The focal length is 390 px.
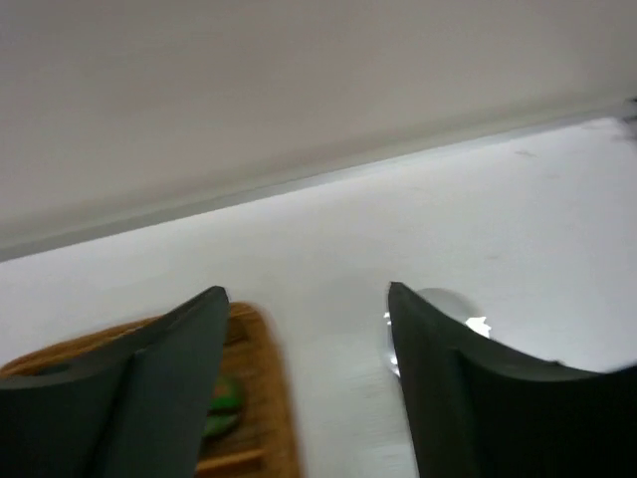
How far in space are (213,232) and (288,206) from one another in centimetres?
9.5

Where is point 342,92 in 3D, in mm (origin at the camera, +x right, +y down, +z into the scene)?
(23, -154, 401)

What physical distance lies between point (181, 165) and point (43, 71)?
0.163 meters

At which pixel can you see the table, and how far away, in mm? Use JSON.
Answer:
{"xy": [478, 220], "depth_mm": 410}

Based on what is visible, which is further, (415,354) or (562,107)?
(562,107)

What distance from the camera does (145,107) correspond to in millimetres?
384

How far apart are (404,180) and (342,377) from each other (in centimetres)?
23.0

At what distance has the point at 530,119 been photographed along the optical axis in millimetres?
459

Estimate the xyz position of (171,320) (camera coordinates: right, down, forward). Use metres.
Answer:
(-0.040, 0.021, 0.106)

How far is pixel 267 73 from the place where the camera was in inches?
14.53

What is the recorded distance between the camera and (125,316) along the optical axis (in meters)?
0.439

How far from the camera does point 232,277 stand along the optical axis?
1.430ft

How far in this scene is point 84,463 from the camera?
0.065 m

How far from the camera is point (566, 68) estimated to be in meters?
0.409

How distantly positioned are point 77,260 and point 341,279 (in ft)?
1.127

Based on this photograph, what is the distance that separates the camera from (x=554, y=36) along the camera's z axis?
0.374 meters

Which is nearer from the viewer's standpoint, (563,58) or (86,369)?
(86,369)
